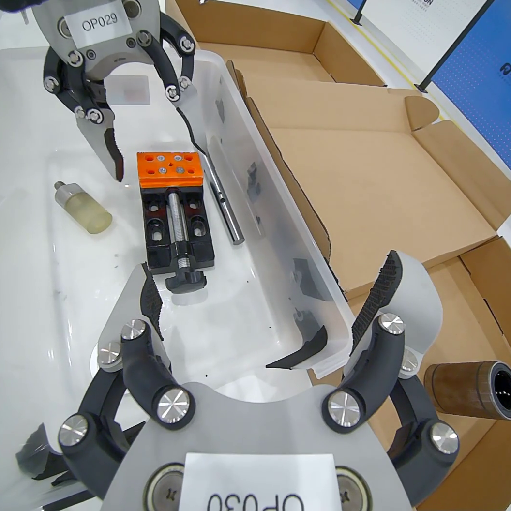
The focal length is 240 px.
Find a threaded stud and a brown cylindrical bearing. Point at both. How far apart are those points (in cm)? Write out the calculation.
Threaded stud: at (86, 212), depth ≈ 20.4 cm
Brown cylindrical bearing: at (474, 389), depth ≈ 20.1 cm
Offset in the image plane ≈ 38.4 cm
Depth offset = 20.4 − 20.1 = 0.3 cm
Total distance = √(offset in the image plane² + depth offset²) = √(38.4² + 0.3²) = 38.4 cm
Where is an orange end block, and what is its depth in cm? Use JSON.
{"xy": [171, 170], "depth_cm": 21.4}
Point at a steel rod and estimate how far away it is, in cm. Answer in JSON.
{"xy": [224, 203], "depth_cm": 25.7}
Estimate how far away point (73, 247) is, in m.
0.21
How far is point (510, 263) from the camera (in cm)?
29.5
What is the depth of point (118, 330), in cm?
8.7
